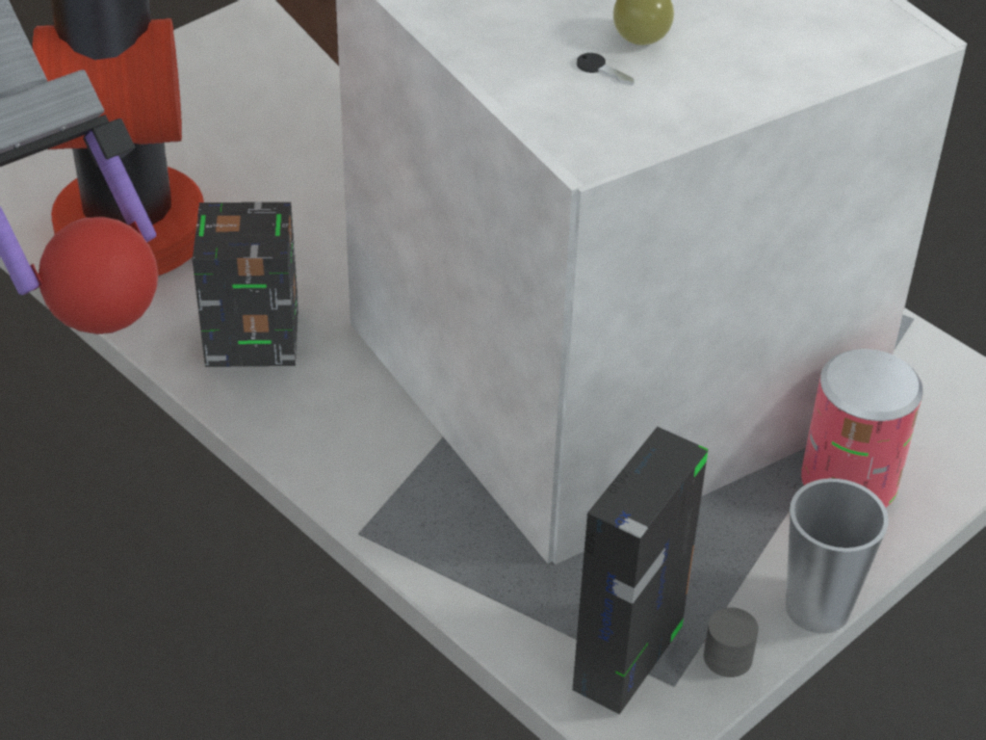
the spot at column 815, row 289 depth value:
1.30 m
direct distance the box at column 637, row 568–the cup at column 827, row 568:
0.17 m
deeper object, the spot at column 30, row 619 vs the box at column 637, row 568:
The spot at column 30, row 619
